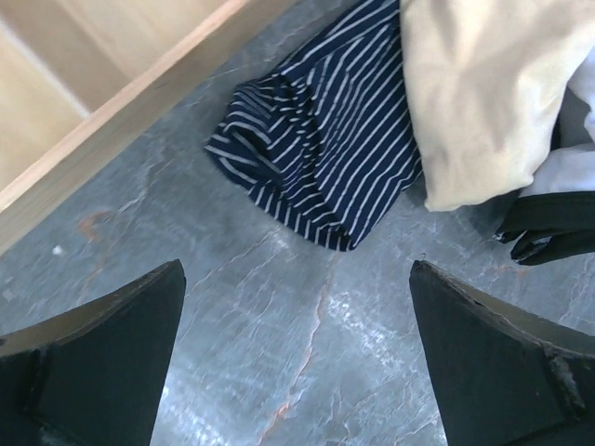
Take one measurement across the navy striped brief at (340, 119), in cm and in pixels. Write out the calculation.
Physical size ≈ 11.0 cm
Opposite edges: (258, 205), (402, 57)
Size in the image = √((402 − 258)² + (205 − 57)²) = 206 px
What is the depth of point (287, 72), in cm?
18.2
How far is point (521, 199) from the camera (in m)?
0.212
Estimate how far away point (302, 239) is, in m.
0.228
